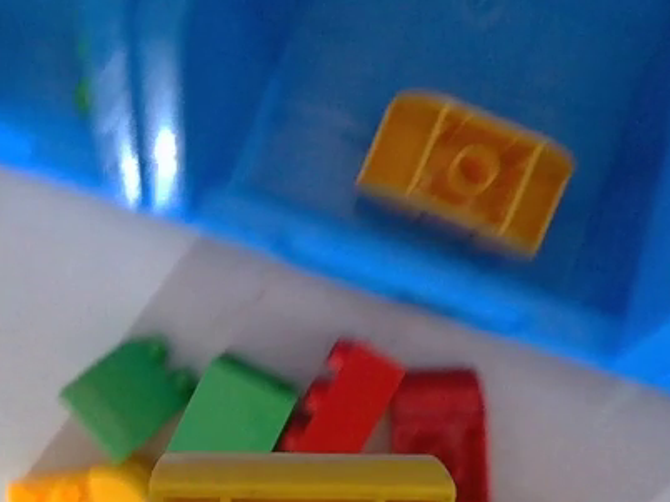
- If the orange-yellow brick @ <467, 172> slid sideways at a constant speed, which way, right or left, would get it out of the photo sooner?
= right
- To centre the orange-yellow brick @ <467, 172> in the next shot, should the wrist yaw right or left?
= right
